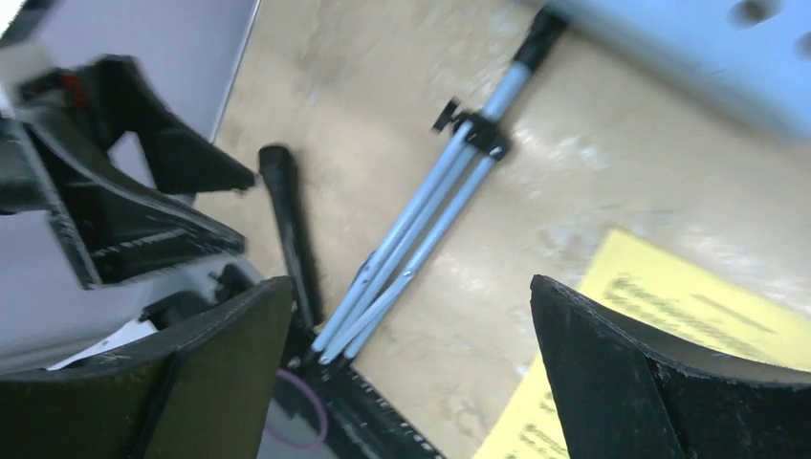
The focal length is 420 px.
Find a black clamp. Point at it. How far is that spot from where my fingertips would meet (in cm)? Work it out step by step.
Where the fingertips would meet: pixel (407, 308), depth ≈ 14.8 cm
Black clamp: pixel (485, 136), depth ≈ 38.0 cm
Ahead = object depth - fingertip depth = 38.0 - 14.8 = 23.2 cm
Right of the fingertips ≈ 6.8 cm
Down from the fingertips ≈ -11.7 cm
Distance = sqrt(ahead^2 + right^2 + down^2) = sqrt(23.2^2 + 6.8^2 + (-11.7)^2) = 26.9 cm
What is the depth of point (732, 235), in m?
0.318
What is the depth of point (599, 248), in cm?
36.6
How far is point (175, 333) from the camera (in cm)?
9.2
